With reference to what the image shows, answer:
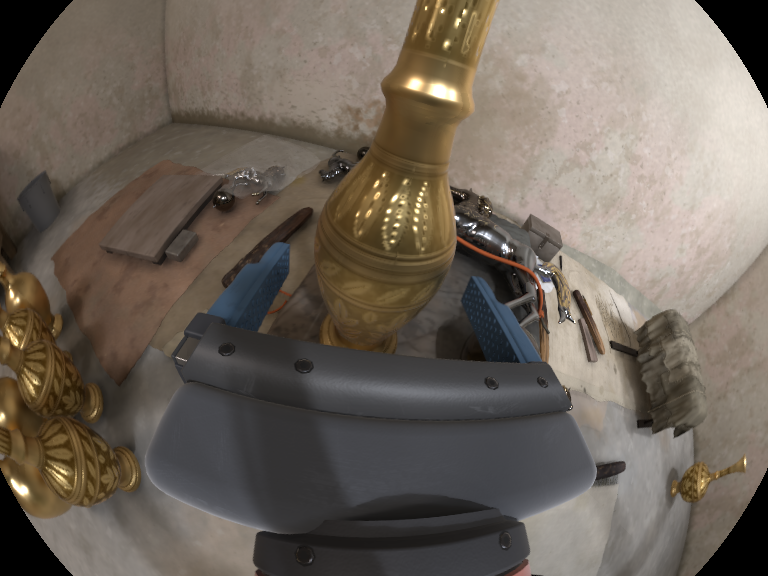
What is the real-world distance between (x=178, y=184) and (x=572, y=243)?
5.612ft

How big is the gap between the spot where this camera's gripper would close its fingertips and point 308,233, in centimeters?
63.1

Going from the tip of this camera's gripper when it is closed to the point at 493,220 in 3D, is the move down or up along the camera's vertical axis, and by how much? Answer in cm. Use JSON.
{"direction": "up", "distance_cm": 13.0}

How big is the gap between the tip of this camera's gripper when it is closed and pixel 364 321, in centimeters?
3.1

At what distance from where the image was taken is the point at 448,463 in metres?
0.04

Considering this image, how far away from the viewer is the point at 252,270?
0.352 ft

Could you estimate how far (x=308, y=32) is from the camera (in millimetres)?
674

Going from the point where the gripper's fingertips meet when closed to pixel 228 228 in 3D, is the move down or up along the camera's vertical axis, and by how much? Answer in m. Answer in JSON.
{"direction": "up", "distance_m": 0.175}

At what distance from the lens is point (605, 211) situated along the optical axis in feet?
2.60

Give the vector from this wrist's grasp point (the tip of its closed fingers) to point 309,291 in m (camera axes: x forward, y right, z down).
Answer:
(0.141, -0.086, 0.013)

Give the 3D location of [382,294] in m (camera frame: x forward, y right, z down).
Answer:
(0.129, -0.001, 0.003)

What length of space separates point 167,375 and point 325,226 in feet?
1.86

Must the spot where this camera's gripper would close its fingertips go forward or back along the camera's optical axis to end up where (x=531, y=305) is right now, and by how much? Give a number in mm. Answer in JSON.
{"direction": "forward", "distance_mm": 156}

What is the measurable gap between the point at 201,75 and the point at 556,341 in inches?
88.83

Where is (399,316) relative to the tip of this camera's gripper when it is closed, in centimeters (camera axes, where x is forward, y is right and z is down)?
(-0.3, 1.1, 2.5)

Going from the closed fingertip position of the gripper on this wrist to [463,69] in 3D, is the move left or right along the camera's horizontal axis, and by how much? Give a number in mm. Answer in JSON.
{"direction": "right", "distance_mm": 31}

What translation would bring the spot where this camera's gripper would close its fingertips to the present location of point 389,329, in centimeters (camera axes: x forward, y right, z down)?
(1.6, 0.5, 3.6)

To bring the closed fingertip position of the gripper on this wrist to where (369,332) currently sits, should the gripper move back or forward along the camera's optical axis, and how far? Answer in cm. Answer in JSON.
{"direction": "forward", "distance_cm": 1.9}

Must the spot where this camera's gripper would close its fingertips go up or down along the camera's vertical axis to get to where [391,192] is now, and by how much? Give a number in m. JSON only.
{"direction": "up", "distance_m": 0.032}

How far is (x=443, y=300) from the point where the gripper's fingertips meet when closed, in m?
0.19
